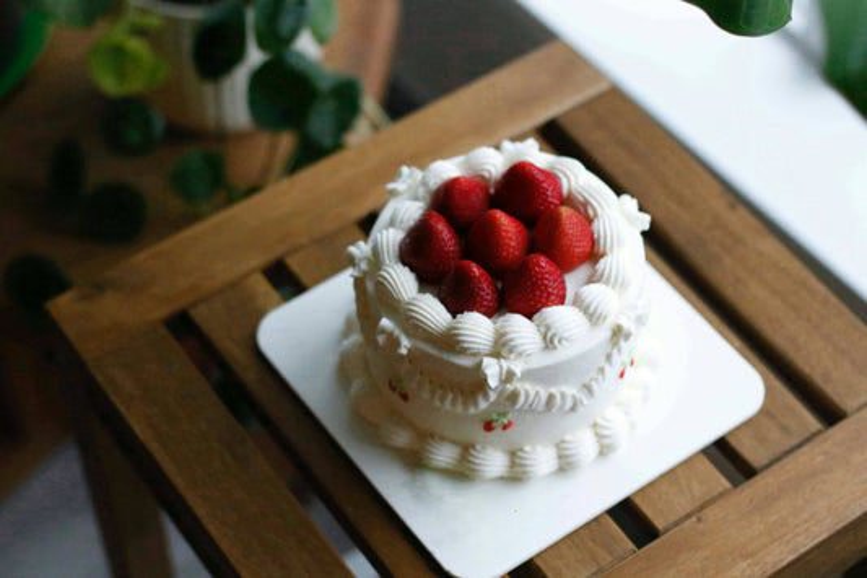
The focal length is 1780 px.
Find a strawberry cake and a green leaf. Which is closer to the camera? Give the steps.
Strawberry cake: at (503, 316), depth ≈ 76.3 cm
Green leaf: at (126, 64), depth ≈ 105.6 cm
Compare the depths: 76.3 < 105.6
Closer: strawberry cake
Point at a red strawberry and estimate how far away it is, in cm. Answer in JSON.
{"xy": [430, 248], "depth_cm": 77.0}
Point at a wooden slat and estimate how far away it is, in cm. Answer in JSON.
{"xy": [318, 199], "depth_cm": 92.0}
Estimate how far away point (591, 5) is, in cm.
117.0
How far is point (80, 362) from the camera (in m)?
0.861
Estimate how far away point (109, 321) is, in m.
0.871
